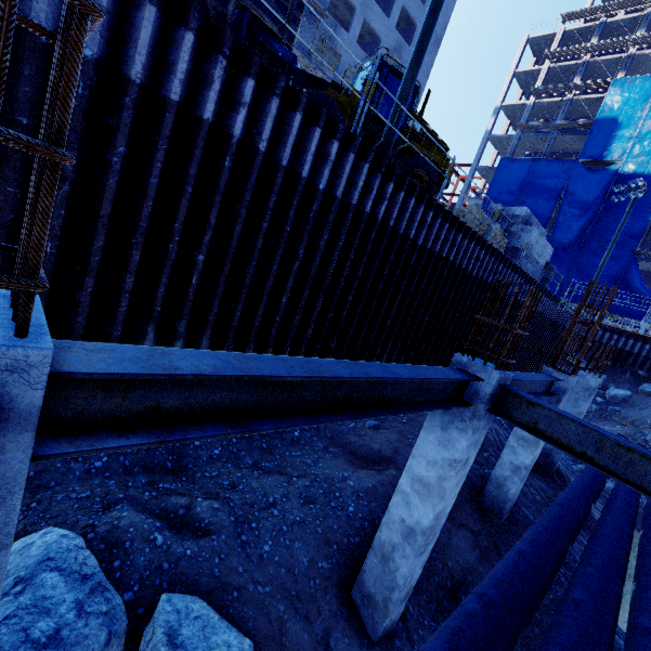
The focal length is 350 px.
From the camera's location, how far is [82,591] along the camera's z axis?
9.74 ft

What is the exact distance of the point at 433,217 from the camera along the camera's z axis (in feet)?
32.9

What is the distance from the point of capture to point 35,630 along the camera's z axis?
2.53m

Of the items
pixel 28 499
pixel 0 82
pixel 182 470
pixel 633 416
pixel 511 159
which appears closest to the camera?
pixel 0 82

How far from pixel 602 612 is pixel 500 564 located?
1.38 meters

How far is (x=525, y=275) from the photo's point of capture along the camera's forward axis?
16.5 m

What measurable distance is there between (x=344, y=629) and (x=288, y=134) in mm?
7841

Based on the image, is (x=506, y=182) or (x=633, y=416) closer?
(x=633, y=416)

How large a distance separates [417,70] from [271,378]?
9537 mm

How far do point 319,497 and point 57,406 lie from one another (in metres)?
5.80

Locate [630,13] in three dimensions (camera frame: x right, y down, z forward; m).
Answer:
(35.12, -35.88, 40.56)

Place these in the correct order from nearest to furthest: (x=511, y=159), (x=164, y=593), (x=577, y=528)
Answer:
(x=164, y=593) < (x=577, y=528) < (x=511, y=159)

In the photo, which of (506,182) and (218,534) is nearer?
(218,534)

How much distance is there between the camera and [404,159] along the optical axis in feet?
38.8

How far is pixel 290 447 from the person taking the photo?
737 centimetres

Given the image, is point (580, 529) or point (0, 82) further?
point (580, 529)

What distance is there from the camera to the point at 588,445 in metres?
3.85

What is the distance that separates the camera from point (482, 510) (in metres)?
8.70

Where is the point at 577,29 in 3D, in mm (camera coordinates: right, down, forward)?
(28813, -33768, 40164)

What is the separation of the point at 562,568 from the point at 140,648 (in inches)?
368

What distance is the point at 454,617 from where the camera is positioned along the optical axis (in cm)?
424

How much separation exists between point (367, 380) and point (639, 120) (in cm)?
4700

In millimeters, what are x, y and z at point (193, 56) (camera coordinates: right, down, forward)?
(-1861, -3780, 4854)
